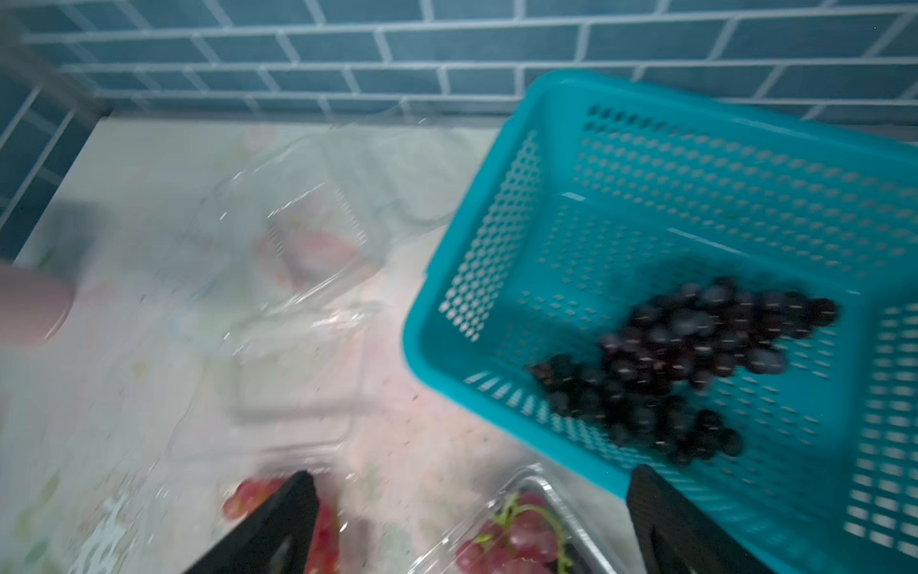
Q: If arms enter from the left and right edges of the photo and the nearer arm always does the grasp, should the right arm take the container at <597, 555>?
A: Yes
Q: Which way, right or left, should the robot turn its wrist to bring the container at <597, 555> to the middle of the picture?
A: Right
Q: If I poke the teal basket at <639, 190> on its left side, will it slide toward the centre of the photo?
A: No
